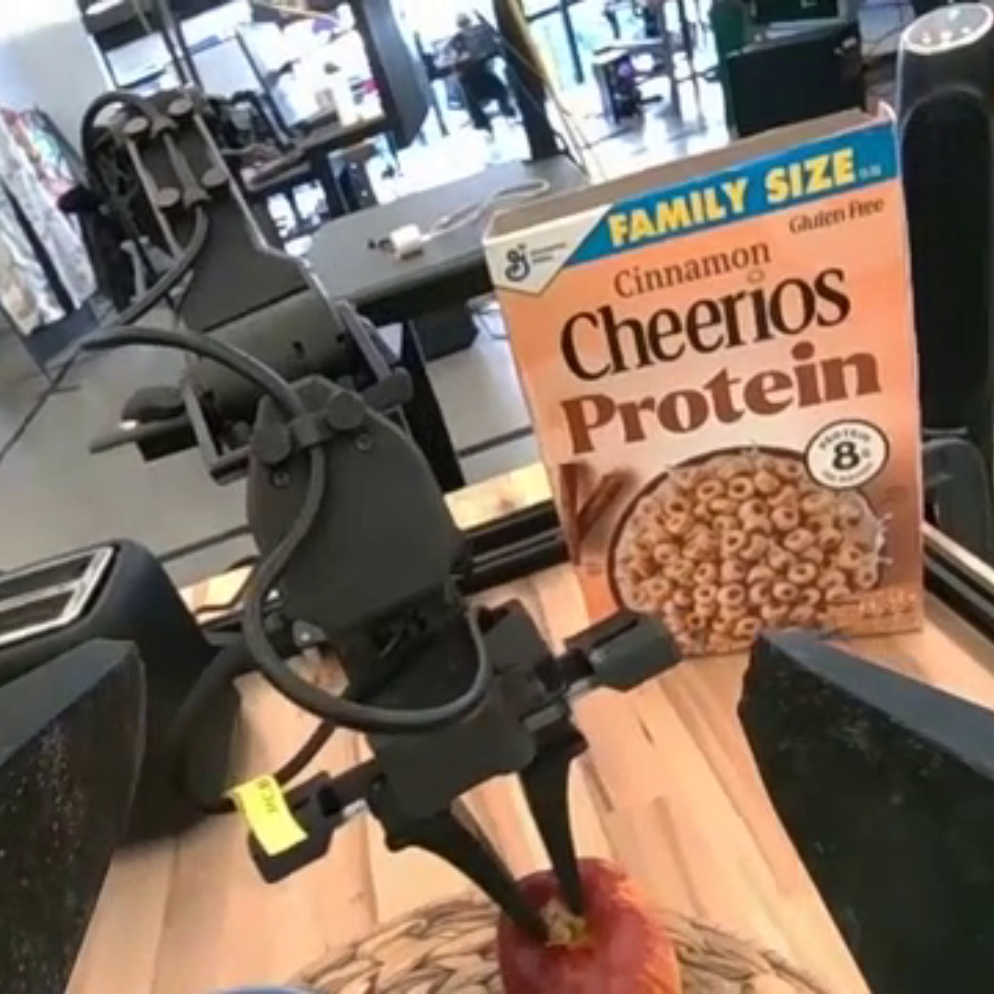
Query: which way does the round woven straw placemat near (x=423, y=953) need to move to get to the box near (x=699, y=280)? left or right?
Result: Right.
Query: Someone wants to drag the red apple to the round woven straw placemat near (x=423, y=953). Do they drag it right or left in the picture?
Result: Left.
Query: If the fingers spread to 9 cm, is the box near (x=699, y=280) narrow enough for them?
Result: No.
